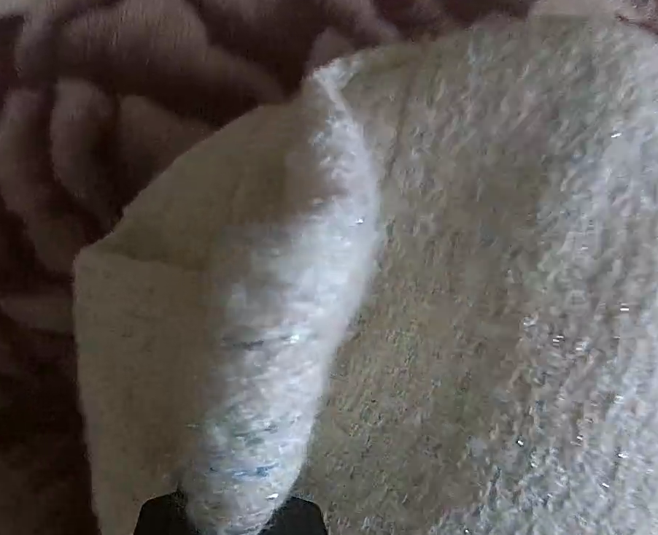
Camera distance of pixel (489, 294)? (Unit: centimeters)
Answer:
about 13.5 centimeters
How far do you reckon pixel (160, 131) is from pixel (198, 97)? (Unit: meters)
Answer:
about 0.022 meters
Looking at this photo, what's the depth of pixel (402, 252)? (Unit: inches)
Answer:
about 5.6 inches
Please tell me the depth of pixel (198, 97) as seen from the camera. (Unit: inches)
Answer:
about 7.0 inches
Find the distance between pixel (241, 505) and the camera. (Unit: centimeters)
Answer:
about 8.0 centimeters
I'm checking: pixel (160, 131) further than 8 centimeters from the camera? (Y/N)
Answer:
Y
